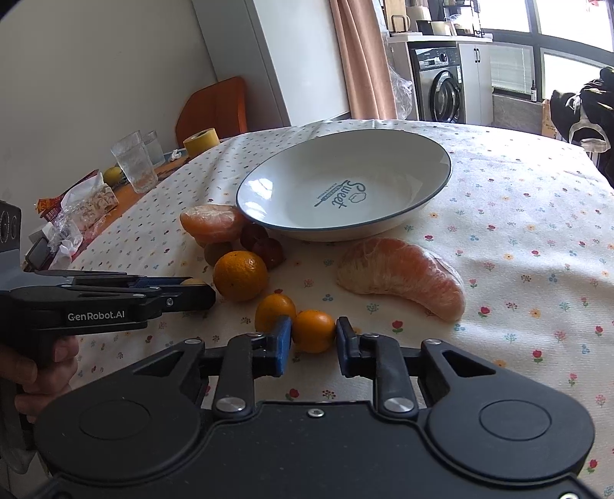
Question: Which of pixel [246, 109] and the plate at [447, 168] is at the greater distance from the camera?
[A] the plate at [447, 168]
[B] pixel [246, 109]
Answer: [B]

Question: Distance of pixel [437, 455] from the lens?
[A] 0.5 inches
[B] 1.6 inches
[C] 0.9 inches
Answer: [B]

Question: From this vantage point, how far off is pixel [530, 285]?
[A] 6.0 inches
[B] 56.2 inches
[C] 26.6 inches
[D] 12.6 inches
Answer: [A]

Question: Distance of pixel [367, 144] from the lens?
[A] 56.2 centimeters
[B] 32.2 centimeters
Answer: [B]

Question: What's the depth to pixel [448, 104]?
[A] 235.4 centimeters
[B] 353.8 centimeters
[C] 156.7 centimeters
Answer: [C]

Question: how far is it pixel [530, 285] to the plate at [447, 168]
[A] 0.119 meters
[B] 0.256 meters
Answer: [A]

